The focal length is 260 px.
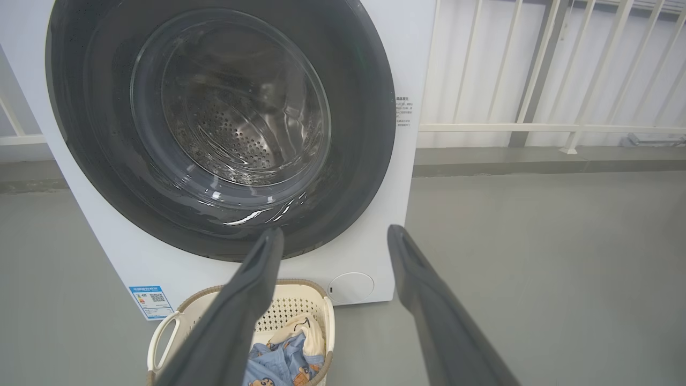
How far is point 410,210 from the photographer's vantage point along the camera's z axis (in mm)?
1016

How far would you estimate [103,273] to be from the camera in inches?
27.97

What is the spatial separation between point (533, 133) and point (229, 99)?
5.165ft

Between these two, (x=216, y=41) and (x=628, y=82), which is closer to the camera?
(x=216, y=41)

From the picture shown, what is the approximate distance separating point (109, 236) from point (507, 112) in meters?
1.58

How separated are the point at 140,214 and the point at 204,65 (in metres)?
0.25

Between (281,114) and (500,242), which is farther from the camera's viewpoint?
(500,242)

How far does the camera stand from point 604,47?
114.1 centimetres

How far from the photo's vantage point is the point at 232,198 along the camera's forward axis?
47.3 cm

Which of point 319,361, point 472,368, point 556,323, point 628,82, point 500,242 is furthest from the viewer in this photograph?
point 628,82

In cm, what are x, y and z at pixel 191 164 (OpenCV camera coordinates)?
(-25.5, -4.0, 45.0)

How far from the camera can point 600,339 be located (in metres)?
0.55

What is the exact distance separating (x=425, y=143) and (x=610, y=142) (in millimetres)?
1039

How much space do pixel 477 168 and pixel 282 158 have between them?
1.14 m

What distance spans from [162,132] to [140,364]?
45.6 cm

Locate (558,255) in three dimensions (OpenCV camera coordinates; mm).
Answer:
(651, 203, 785)

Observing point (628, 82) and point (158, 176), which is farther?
point (628, 82)

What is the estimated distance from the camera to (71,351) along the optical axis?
0.51 meters

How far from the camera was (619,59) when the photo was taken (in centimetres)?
116.0

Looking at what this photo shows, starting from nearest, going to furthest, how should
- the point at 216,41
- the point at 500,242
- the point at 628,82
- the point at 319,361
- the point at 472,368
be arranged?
the point at 472,368 < the point at 216,41 < the point at 319,361 < the point at 500,242 < the point at 628,82

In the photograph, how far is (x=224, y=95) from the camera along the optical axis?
0.42m

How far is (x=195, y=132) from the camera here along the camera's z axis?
44.1 cm

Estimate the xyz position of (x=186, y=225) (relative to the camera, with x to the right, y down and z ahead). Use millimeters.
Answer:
(-254, 61, 433)
